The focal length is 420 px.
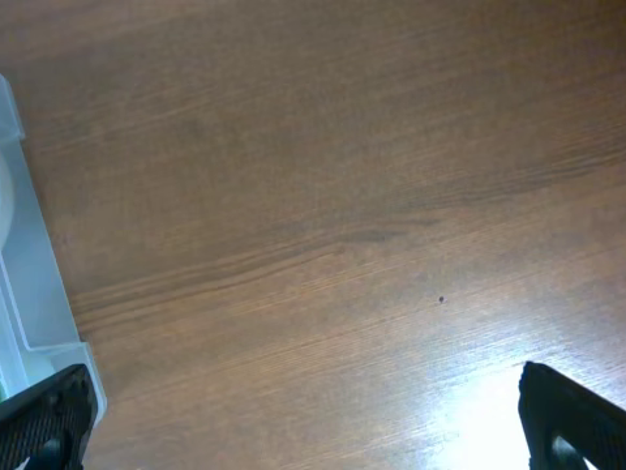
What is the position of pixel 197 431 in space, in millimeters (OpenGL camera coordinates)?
(-106, -180, -383)

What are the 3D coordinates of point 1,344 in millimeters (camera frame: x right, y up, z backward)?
(-195, -68, -256)

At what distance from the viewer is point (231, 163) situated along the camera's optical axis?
0.407 m

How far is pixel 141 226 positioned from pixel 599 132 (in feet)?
1.516

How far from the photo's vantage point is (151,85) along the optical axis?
16.11 inches

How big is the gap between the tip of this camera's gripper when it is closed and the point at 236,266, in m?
0.312

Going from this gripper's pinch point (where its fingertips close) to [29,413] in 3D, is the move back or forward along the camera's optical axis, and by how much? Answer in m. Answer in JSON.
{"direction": "back", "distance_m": 0.022}

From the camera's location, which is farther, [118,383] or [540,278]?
[540,278]

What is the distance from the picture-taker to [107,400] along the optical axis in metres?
0.381

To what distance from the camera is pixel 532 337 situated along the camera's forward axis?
1.345ft

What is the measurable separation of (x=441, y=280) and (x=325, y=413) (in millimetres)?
166

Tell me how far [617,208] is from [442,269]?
18.8 cm

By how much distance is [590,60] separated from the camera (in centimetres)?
43.9

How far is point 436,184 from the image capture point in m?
0.418

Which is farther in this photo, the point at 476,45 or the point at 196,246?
the point at 476,45

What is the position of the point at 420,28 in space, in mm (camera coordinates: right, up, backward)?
(109, 210, -432)

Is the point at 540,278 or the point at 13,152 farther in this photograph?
the point at 540,278

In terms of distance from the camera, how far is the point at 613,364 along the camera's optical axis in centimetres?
41.2

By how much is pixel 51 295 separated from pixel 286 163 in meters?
0.247

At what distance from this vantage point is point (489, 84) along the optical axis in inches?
16.95

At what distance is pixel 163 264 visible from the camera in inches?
15.53

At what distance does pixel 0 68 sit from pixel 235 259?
0.300 meters

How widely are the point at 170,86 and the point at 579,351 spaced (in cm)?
47.2

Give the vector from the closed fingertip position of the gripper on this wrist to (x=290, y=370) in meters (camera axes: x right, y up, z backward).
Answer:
(-0.018, -0.091, -0.299)

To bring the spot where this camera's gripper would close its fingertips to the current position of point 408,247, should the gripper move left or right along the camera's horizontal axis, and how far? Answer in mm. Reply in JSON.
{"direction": "right", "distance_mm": 95}
